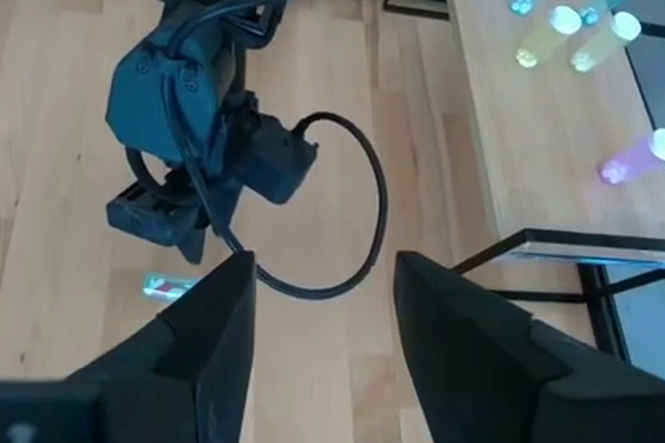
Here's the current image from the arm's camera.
required lateral move for the small bottle at pixel (656, 150) ... right
the small bottle at pixel (656, 150) forward offset from fingertips along the gripper's axis (inches) ... 12.0
